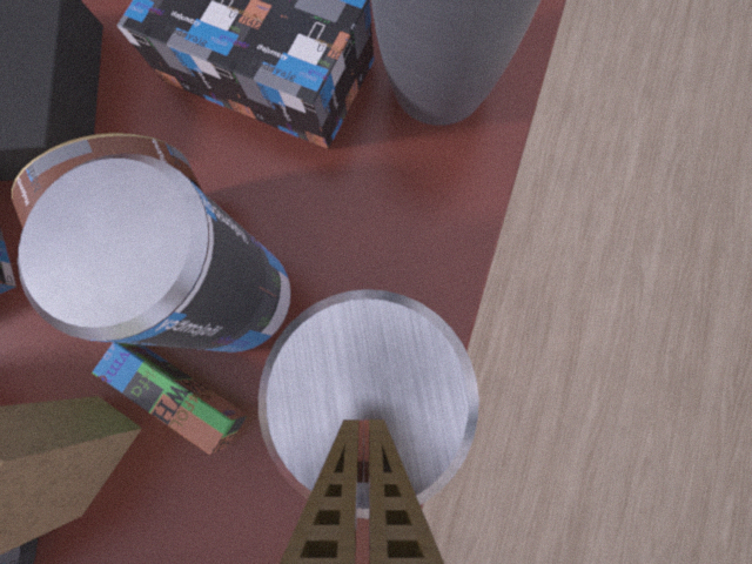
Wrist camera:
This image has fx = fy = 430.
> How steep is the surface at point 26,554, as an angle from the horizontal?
About 90°
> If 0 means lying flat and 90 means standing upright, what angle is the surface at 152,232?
About 0°
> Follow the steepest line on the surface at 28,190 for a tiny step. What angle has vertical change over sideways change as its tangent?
About 24°
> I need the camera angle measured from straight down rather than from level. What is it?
About 11°
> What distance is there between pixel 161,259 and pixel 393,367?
About 0.083 meters
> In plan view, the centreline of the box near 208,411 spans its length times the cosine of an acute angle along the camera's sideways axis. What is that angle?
About 31°
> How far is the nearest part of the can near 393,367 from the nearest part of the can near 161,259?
About 0.030 meters
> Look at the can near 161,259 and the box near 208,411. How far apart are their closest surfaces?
About 0.021 meters
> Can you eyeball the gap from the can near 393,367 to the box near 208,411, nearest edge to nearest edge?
About 0.041 meters
